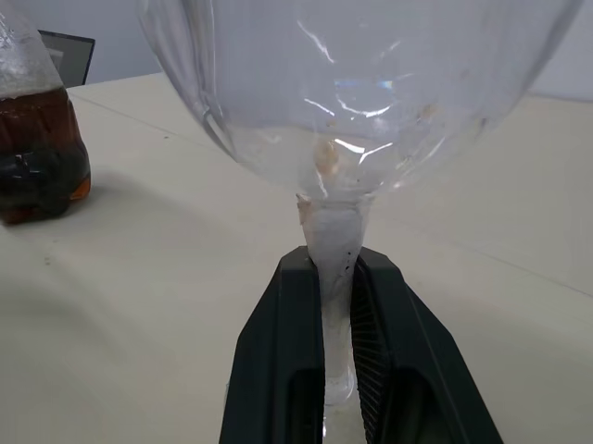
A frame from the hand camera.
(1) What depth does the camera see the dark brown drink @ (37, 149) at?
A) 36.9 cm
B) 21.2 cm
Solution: B
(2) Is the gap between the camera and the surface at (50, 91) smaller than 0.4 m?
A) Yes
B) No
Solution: A
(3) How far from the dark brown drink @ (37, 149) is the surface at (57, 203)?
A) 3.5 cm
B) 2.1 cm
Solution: A
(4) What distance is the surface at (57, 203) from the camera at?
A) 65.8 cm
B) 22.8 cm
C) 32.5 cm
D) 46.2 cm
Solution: B
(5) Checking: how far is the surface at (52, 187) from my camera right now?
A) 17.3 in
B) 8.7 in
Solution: B
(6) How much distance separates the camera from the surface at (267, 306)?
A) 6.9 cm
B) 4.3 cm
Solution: A
